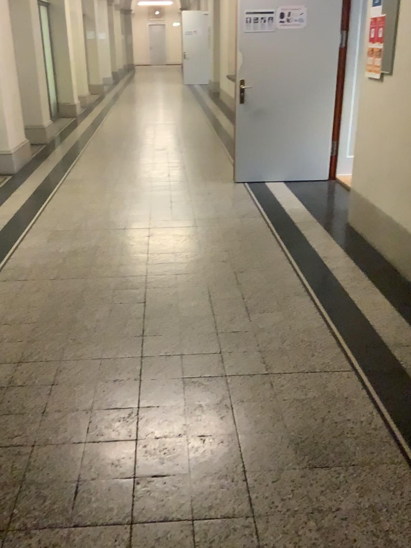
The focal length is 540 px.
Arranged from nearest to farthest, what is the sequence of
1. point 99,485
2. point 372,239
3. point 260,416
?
point 99,485
point 260,416
point 372,239

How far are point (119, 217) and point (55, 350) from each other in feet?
7.04

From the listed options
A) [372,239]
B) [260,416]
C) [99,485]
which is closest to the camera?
[99,485]

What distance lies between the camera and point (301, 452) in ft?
6.93

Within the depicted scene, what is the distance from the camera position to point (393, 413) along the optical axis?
2314mm

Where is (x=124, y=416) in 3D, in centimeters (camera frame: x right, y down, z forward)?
(-34, 60, 230)

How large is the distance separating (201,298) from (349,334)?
0.90 metres

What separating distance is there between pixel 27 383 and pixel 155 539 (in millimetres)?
1066

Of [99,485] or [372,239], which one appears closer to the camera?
[99,485]

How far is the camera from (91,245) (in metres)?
4.14

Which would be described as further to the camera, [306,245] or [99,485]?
[306,245]

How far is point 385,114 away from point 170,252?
1782 mm

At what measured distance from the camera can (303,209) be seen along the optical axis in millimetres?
4944

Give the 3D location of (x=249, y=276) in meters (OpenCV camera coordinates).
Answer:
(0.30, 0.01, 3.62)

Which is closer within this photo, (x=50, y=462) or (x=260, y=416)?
(x=50, y=462)

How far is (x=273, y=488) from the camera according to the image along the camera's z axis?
1.95 meters

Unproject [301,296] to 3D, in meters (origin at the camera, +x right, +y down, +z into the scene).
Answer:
(0.58, 0.13, 3.34)

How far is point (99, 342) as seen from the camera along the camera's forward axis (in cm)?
285

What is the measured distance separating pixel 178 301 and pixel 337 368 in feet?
3.47

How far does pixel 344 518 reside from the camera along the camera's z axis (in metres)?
1.83

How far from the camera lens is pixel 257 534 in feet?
5.83

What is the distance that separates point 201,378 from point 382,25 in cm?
273

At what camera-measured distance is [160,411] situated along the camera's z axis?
234cm
